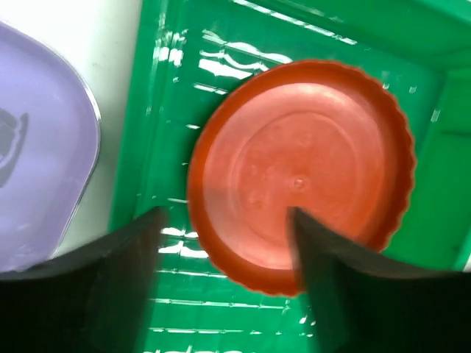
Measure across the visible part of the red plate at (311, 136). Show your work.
True size ≈ 17.3 cm
Edge pixels: (194, 227), (405, 118)
Size in pixels = √((405 − 194)² + (227 − 118)²) = 237 px
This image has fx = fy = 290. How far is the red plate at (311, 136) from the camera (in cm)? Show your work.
Depth = focal length × true size / size in pixels = 290 × 17.3 / 237 = 21.2 cm
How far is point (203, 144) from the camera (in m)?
0.190
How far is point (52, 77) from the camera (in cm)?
16.7
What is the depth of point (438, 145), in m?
0.233
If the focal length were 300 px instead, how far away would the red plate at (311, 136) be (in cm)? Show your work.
Depth = focal length × true size / size in pixels = 300 × 17.3 / 237 = 21.9 cm
